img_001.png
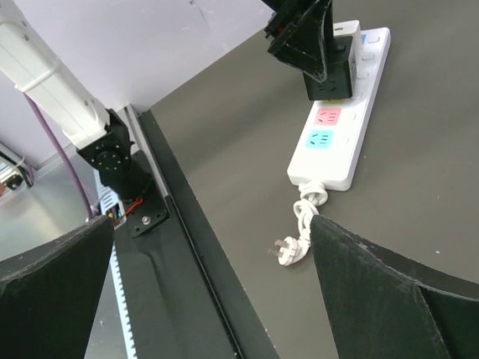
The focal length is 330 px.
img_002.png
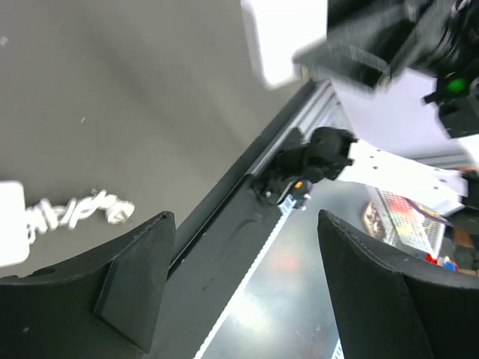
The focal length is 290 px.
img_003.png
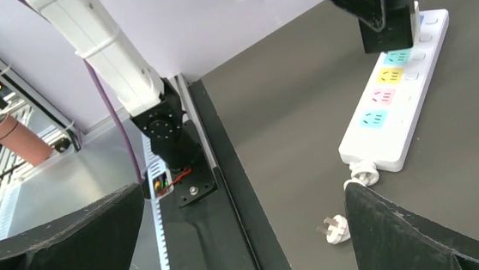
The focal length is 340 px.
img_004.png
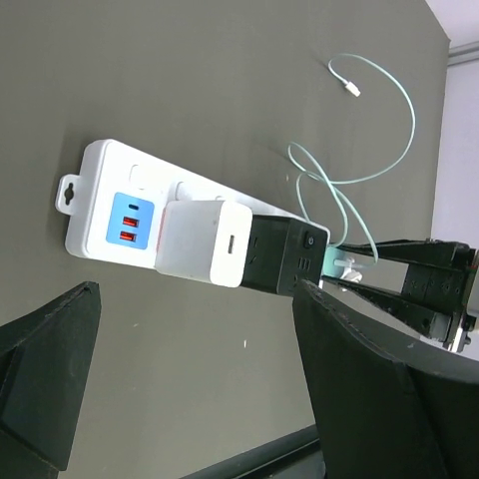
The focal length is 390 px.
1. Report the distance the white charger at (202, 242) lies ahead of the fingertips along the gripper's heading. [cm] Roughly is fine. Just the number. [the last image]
8
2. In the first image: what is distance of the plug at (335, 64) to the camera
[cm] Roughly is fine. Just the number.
41
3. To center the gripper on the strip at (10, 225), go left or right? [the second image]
left
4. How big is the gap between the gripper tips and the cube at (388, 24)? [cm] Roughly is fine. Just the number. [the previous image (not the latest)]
34
